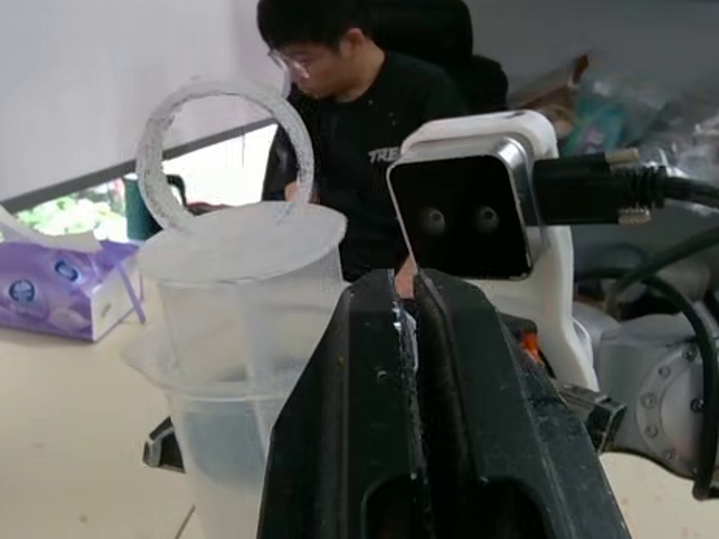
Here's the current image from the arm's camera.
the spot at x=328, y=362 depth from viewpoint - 7.3 centimetres
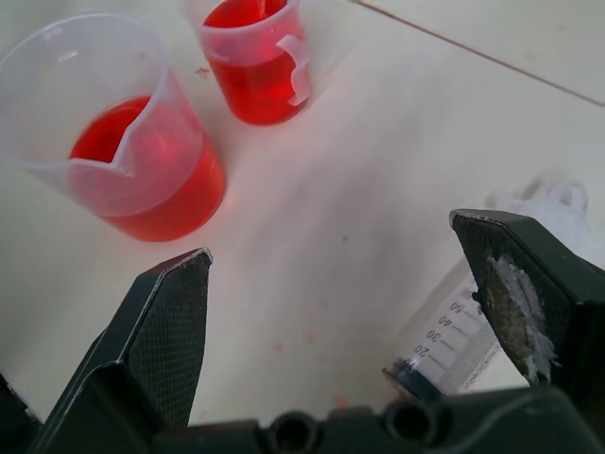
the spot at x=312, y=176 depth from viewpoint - 24.9 centimetres
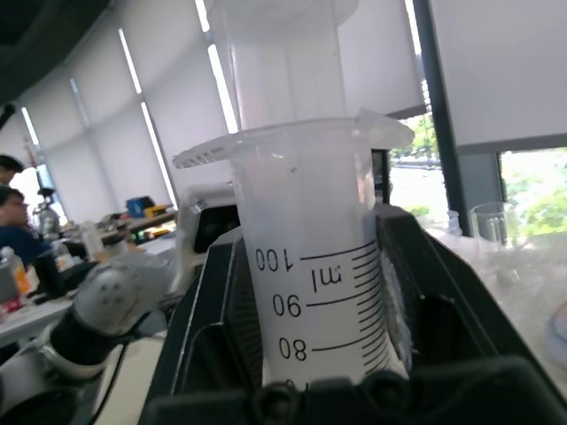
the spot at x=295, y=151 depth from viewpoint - 7.5 centimetres
